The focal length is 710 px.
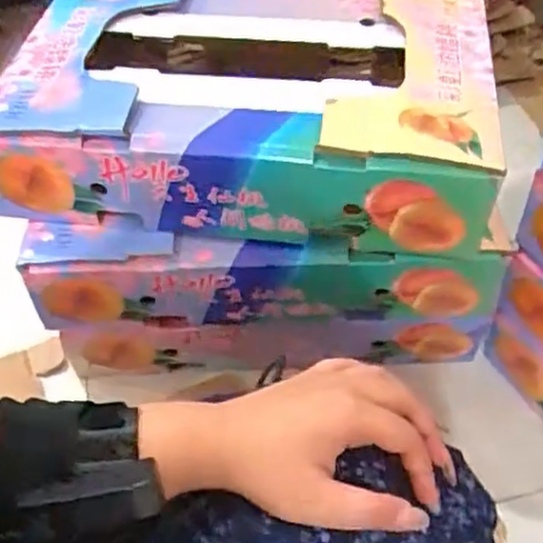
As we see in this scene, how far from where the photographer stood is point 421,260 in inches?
22.20

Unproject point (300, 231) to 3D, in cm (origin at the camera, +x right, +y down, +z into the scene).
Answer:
(2.2, -3.2, 55.4)

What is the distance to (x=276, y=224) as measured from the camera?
0.554 meters

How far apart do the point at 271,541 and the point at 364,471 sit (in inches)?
2.58

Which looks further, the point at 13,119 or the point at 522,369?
the point at 522,369

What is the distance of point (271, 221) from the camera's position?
552 mm

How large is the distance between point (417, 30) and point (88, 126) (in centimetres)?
28.9

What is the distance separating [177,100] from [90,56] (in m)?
0.102

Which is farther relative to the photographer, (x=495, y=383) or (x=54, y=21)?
(x=495, y=383)

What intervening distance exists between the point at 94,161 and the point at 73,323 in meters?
0.177

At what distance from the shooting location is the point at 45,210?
576mm

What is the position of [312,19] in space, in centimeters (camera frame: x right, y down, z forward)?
(3.7, -22.4, 61.5)

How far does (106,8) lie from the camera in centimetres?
61.5

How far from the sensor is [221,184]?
52.9 cm

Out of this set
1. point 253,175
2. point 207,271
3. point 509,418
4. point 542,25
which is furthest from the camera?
point 542,25

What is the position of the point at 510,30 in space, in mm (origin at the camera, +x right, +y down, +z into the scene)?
(338, -341, 989)

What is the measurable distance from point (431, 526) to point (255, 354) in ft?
0.935

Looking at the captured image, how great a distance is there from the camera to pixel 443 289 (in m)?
0.602

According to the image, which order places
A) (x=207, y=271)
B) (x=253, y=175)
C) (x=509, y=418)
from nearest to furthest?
(x=253, y=175) → (x=207, y=271) → (x=509, y=418)

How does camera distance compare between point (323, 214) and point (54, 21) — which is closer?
point (323, 214)

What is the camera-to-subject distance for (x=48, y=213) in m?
0.579

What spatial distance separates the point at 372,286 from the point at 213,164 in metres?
0.175

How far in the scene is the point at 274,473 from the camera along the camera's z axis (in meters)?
0.396
